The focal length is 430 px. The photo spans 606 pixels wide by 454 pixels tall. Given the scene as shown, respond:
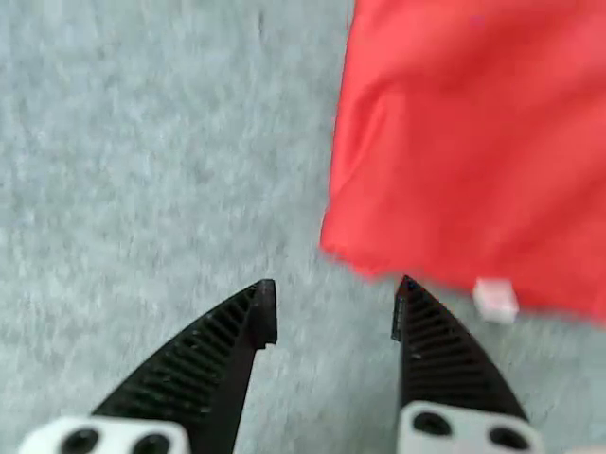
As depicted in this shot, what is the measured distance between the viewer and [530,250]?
0.710 feet

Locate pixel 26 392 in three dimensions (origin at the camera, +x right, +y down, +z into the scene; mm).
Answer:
(-140, 91, 229)

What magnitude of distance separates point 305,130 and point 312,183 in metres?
0.027

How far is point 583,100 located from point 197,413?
0.221 meters

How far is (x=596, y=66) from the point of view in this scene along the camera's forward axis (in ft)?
0.659

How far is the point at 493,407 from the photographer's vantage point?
79 mm

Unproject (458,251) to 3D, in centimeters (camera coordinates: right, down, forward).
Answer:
(8.3, 1.4, 21.5)

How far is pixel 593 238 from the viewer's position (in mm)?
215

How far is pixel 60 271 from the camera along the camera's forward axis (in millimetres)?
221

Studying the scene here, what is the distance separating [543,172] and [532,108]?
0.031 meters

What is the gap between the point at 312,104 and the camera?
21.5 cm

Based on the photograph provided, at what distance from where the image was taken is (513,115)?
208 mm

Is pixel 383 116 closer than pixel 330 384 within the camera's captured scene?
Yes

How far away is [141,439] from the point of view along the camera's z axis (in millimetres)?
71

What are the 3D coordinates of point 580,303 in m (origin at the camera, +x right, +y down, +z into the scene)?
(0.147, 0.041, 0.220)

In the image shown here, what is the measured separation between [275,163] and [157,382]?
0.478ft

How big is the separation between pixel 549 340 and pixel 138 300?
0.220 meters

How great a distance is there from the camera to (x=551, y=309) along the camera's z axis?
229 millimetres

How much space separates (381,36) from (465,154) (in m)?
0.069
